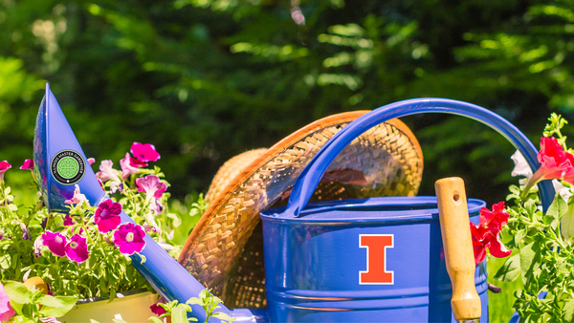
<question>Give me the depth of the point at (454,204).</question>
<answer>About 613 mm.</answer>
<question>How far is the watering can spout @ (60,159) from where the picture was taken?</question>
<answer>It's about 623 mm away.</answer>
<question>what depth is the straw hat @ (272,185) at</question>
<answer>Looks like 695 mm.</answer>
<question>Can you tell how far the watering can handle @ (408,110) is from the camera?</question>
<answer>Estimated at 649 mm.</answer>
